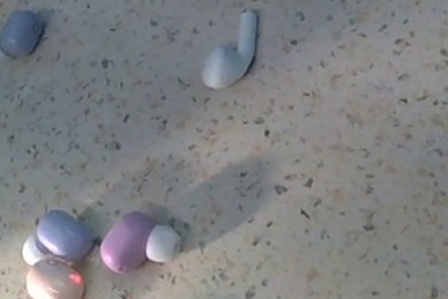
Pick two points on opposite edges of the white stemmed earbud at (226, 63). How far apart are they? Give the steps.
Real size ≈ 2.9 cm
Opposite edges: (209, 85), (257, 27)
Size in the image = √((257 - 209)² + (85 - 27)²) = 75 px
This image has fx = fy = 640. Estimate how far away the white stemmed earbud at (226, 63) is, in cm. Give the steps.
Distance = focal length × real size / size in the image = 640 × 2.9 / 75 = 24.7 cm
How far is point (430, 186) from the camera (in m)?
0.190
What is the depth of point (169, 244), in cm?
21.1
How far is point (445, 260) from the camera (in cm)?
18.1
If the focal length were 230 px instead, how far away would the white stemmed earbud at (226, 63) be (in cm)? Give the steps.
Distance = focal length × real size / size in the image = 230 × 2.9 / 75 = 8.9 cm
